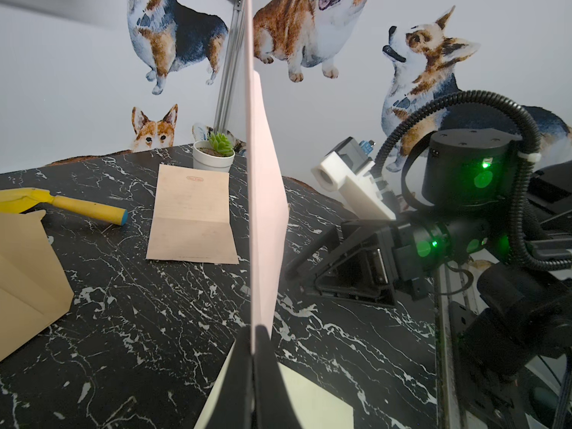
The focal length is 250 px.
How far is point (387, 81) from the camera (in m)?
0.621
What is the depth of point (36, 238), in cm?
29.9
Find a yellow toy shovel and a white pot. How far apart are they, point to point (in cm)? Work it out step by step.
Yellow toy shovel: at (13, 200), depth ~ 35.3 cm
White pot: at (205, 162), depth ~ 52.6 cm
Gap in the image plane ~ 24.4 cm
Depth gap = 52.6 - 35.3 = 17.3 cm
Straight-line distance = sqrt(gap in the image plane**2 + depth gap**2) = sqrt(24.4**2 + 17.3**2) = 29.9 cm
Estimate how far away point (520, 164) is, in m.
0.207
